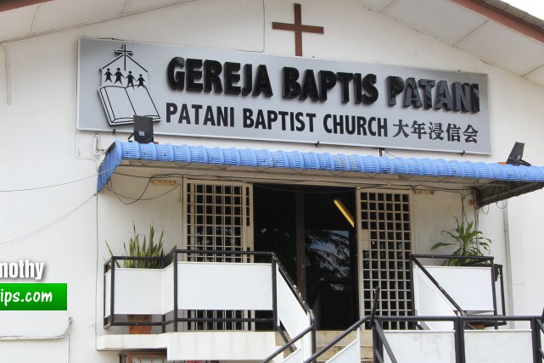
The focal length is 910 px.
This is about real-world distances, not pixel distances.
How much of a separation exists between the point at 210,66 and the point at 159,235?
273cm

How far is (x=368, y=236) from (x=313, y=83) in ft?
8.56

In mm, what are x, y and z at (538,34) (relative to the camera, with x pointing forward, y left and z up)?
(14553, -4201, 2319)

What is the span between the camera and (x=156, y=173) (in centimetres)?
1341

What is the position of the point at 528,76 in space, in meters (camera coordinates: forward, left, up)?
(15.75, -4.38, 1.79)

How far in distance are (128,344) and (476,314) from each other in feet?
17.1

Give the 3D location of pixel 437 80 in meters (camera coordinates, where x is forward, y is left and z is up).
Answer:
(15.28, -2.75, 1.67)

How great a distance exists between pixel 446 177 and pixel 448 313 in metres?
2.02

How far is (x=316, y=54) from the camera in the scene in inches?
582

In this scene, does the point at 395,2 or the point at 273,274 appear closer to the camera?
the point at 273,274

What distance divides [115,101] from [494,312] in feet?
21.2

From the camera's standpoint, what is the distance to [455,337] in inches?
404

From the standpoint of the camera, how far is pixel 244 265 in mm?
12637

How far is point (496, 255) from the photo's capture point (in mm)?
15114

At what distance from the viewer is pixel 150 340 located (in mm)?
12556

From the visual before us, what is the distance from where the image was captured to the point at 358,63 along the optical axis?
14940 mm

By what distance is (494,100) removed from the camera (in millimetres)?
15572

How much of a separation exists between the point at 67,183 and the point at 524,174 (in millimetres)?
6681

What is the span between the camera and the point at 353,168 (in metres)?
12.7
